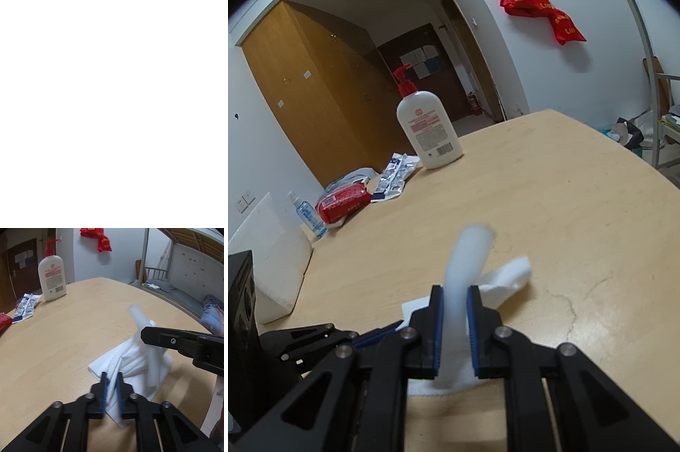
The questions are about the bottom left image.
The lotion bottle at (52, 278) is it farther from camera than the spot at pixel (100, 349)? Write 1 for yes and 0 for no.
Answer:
1
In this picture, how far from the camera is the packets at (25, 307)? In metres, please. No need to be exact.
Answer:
The packets at (25, 307) sits about 0.23 metres away.
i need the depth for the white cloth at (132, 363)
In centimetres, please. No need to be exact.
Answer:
Roughly 13 centimetres.
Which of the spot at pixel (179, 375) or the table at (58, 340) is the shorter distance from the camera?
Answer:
The spot at pixel (179, 375) is in front.
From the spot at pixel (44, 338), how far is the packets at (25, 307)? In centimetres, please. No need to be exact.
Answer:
About 17 centimetres.
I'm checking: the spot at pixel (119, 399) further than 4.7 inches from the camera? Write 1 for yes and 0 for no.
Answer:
0
